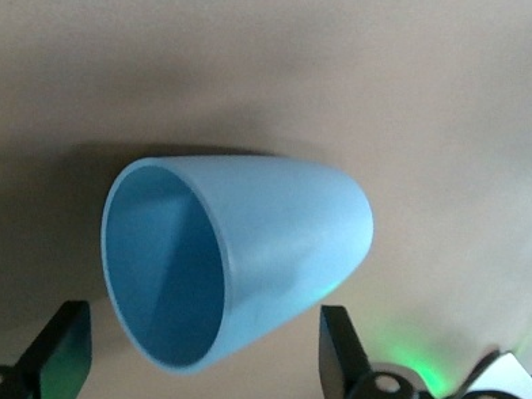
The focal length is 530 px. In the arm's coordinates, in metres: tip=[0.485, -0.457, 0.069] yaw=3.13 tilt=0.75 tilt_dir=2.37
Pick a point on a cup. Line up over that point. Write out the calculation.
Cup: at (247, 255)
Spot straight below the gripper: (123, 239)
Error right in the picture ≈ 0.020 m
Error up in the picture ≈ 0.024 m (measured parallel to the ground, though from here the point appears below the landing spot)
Picture right, in the arm's axes = (cos(yaw), sin(yaw)) = (cos(3.13), sin(3.13)) = (-1.000, 0.012)
Picture up, in the arm's axes = (-sin(yaw), cos(yaw)) = (-0.012, -1.000)
Move = error right * picture right + error up * picture up = 0.020 * (-1.000, 0.012) + 0.024 * (-0.012, -1.000) = (-0.020, -0.024) m
New position = tip + move = (0.485, -0.457) + (-0.020, -0.024) = (0.465, -0.481) m
Length of the move = sqrt((-0.020)^2 + (-0.024)^2) = 0.031 m
Lined up before moving (within 0.02 m)? 0.031 >= 0.02, so no
